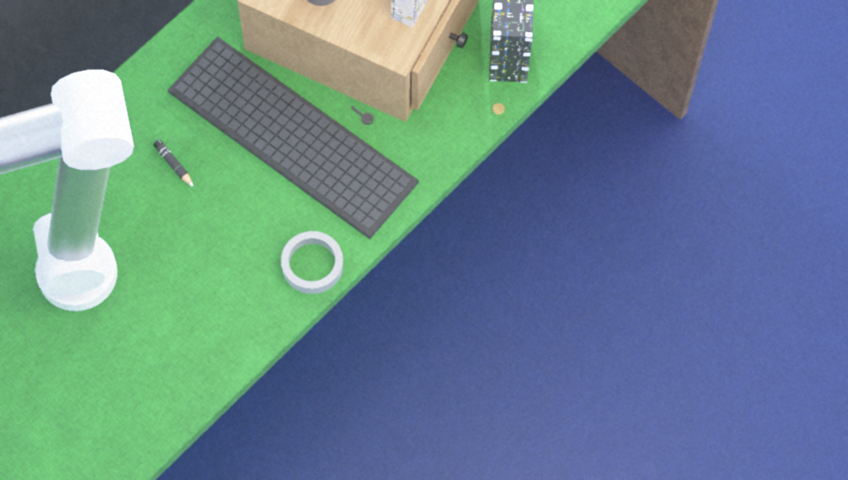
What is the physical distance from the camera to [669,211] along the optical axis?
4.347m

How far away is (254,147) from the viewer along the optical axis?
347.4cm

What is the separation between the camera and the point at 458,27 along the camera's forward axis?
11.547 feet

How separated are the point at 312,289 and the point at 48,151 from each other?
24.14 inches

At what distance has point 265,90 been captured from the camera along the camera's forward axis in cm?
351.2

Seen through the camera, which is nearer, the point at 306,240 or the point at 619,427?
the point at 306,240

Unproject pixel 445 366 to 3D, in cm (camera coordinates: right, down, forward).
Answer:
(4.3, 25.4, 421.2)

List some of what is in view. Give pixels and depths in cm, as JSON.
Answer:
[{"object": "box", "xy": [510, 40], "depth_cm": 340.5}, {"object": "keyboard", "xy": [293, 137], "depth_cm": 347.9}]

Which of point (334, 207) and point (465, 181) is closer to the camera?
point (334, 207)

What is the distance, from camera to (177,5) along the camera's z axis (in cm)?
418.3

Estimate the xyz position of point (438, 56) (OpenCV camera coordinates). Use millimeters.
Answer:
(24, -304, 3469)

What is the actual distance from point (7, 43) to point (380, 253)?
0.840 meters

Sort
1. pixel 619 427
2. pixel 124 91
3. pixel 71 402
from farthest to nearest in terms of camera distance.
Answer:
pixel 619 427 > pixel 124 91 > pixel 71 402

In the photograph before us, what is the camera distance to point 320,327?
4241 millimetres

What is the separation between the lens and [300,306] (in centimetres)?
338.2

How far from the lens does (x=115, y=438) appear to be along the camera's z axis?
3.293 m

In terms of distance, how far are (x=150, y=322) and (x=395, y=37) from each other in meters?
0.605

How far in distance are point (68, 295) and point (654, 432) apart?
52.84 inches
